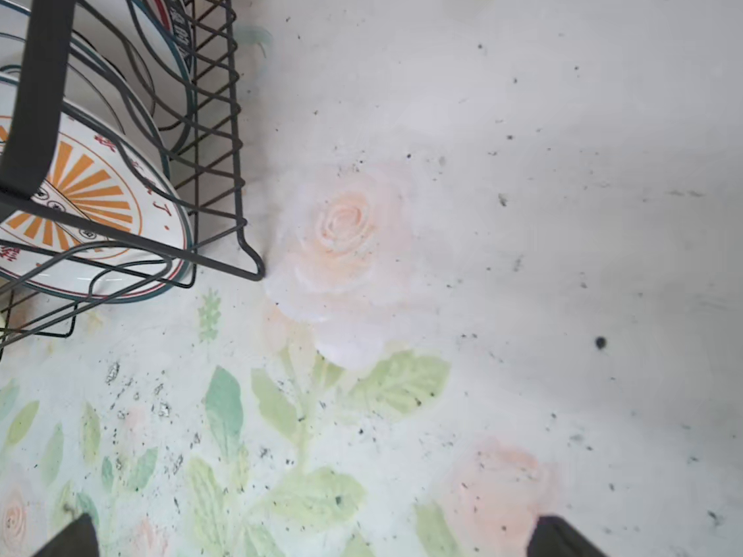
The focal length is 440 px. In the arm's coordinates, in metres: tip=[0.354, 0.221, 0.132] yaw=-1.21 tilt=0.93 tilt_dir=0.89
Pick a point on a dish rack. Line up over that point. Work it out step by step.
Dish rack: pixel (4, 193)
Going straight down, the gripper lands at: (466, 489)
Gap right in the picture: about -0.104 m
Gap up in the picture: about 0.095 m
Picture right, in the arm's axes = (cos(yaw), sin(yaw)) = (cos(-1.21), sin(-1.21)) = (0.353, -0.936)
Picture up, in the arm's axes = (-sin(yaw), cos(yaw)) = (0.936, 0.353)
Move = gap right * picture right + gap up * picture up = -0.104 * (0.353, -0.936) + 0.095 * (0.936, 0.353) = (0.052, 0.131) m
New position = tip + move = (0.354, 0.221) + (0.052, 0.131) = (0.406, 0.352) m
Distance to move = sqrt(0.052^2 + 0.131^2) = 0.141 m
Lined up already (within 0.02 m)? 0.141 >= 0.02, so no
